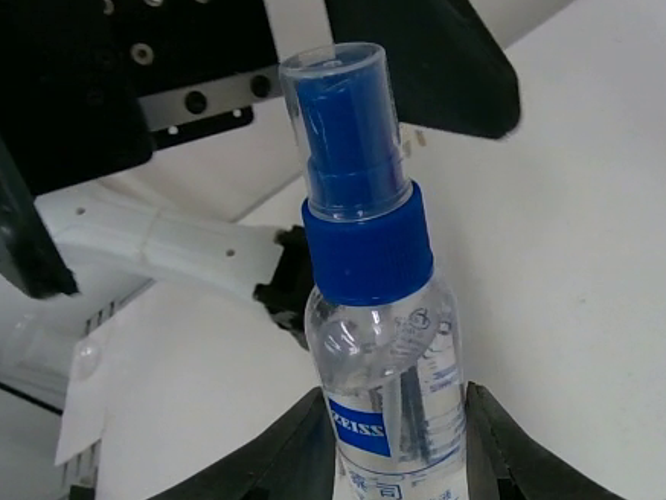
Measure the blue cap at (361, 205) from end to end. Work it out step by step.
Real size ≈ 4.4 cm
Opposite edges: (334, 47), (379, 303)
Size in the image = √((379 − 334)² + (303 − 47)²) = 260 px
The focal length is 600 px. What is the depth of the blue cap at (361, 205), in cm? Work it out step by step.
Depth = focal length × real size / size in the image = 600 × 4.4 / 260 = 10.2 cm
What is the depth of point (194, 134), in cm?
17.4
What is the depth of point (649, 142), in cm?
48.6
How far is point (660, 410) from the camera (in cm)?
39.5
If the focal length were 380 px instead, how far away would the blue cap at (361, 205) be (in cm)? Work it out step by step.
Depth = focal length × real size / size in the image = 380 × 4.4 / 260 = 6.4 cm
